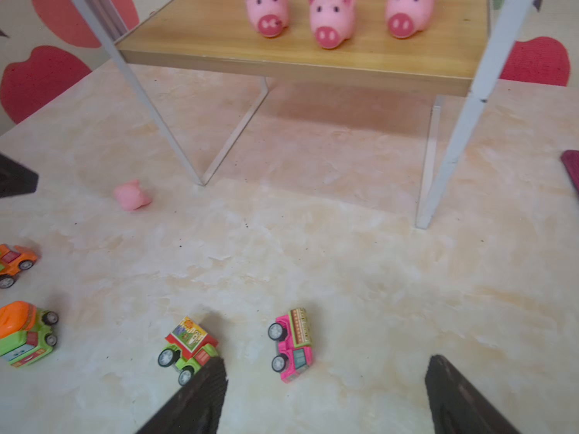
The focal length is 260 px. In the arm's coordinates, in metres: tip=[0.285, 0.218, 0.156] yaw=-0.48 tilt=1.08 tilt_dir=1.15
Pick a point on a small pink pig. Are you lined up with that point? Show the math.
Small pink pig: at (338, 21)
Spot straight below the gripper: (341, 393)
Offset right in the picture ≈ 0.015 m
Offset up in the picture ≈ 0.183 m
Picture right, in the arm's axes = (cos(yaw), sin(yaw)) = (cos(-0.48), sin(-0.48)) = (0.887, -0.462)
Picture up, in the arm's axes = (-sin(yaw), cos(yaw)) = (0.462, 0.887)
Move = offset right × picture right + offset up × picture up = 0.015 × (0.887, -0.462) + 0.183 × (0.462, 0.887) = (0.098, 0.155) m
New position = tip + move = (0.285, 0.218) + (0.098, 0.155) = (0.383, 0.373) m
Distance to move = √(0.098² + 0.155²) = 0.183 m
Lined up (within 0.02 m)? 0.183 ≥ 0.02, so no
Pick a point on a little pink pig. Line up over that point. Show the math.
Little pink pig: at (276, 18)
Spot straight below the gripper: (341, 393)
Offset right in the picture ≈ -0.028 m
Offset up in the picture ≈ 0.208 m
Picture right, in the arm's axes = (cos(yaw), sin(yaw)) = (cos(-0.48), sin(-0.48)) = (0.887, -0.462)
Picture up, in the arm's axes = (-sin(yaw), cos(yaw)) = (0.462, 0.887)
Move = offset right × picture right + offset up × picture up = -0.028 × (0.887, -0.462) + 0.208 × (0.462, 0.887) = (0.071, 0.197) m
New position = tip + move = (0.285, 0.218) + (0.071, 0.197) = (0.356, 0.415) m
Distance to move = √(0.071² + 0.197²) = 0.209 m
Already lined up (within 0.02 m)? 0.209 ≥ 0.02, so no
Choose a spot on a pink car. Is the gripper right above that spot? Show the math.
Pink car: at (289, 330)
Spot straight below the gripper: (341, 393)
Offset right in the picture ≈ -0.040 m
Offset up in the picture ≈ 0.042 m
Picture right, in the arm's axes = (cos(yaw), sin(yaw)) = (cos(-0.48), sin(-0.48)) = (0.887, -0.462)
Picture up, in the arm's axes = (-sin(yaw), cos(yaw)) = (0.462, 0.887)
Move = offset right × picture right + offset up × picture up = -0.040 × (0.887, -0.462) + 0.042 × (0.462, 0.887) = (-0.016, 0.056) m
New position = tip + move = (0.285, 0.218) + (-0.016, 0.056) = (0.269, 0.274) m
Distance to move = √((-0.016)² + 0.056²) = 0.058 m
Lined up (within 0.02 m)? 0.058 ≥ 0.02, so no
